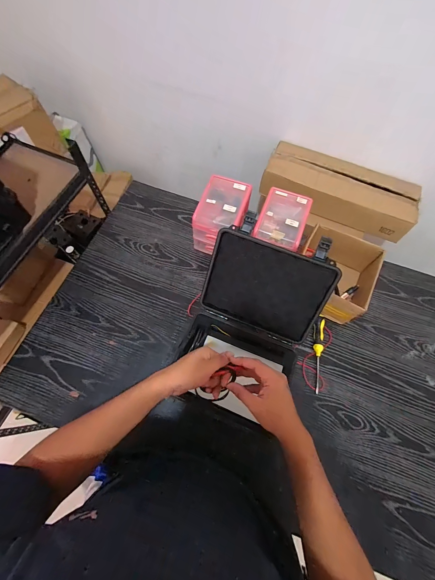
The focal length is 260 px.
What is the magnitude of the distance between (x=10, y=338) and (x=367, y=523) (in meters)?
1.117

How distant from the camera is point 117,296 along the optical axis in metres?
0.783

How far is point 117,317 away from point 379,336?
0.764 m

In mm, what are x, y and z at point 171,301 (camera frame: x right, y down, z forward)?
(-141, 36, 784)

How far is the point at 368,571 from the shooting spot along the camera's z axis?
33.7 cm

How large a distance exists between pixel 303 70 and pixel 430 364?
127.9 centimetres

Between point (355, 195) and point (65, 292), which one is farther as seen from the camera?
point (355, 195)

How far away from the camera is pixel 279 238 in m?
0.695

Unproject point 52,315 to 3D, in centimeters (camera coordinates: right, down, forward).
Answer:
(-47.2, 7.3, 73.9)

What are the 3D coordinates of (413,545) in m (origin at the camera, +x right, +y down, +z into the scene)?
(0.435, 0.568, 0.574)

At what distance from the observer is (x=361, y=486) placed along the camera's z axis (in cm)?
61.2

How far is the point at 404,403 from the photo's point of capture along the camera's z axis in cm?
68.6

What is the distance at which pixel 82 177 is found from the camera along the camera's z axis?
83.9 centimetres

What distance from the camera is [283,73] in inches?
45.34

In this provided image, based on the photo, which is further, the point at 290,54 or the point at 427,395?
the point at 290,54

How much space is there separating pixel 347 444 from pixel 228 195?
0.731 m

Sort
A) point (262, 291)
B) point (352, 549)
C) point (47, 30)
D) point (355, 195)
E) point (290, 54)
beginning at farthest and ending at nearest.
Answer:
point (47, 30), point (290, 54), point (355, 195), point (262, 291), point (352, 549)

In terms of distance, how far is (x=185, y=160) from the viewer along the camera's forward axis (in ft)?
4.516

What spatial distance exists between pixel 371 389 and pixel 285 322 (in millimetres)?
334

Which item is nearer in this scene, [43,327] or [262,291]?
[262,291]

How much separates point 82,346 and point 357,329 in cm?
78.1

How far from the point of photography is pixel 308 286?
57.4cm

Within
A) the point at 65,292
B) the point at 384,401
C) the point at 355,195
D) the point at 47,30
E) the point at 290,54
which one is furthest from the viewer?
the point at 47,30
